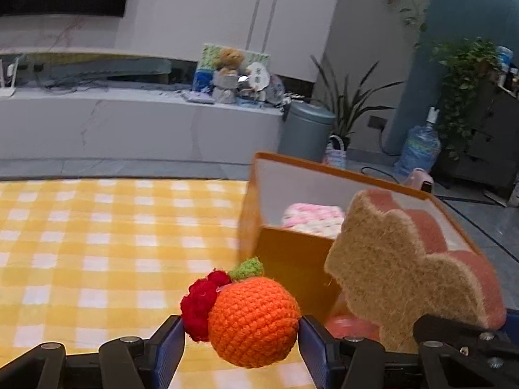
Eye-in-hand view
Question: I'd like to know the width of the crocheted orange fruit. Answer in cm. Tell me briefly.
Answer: About 3.6 centimeters across.

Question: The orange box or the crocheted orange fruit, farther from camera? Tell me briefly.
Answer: That's the orange box.

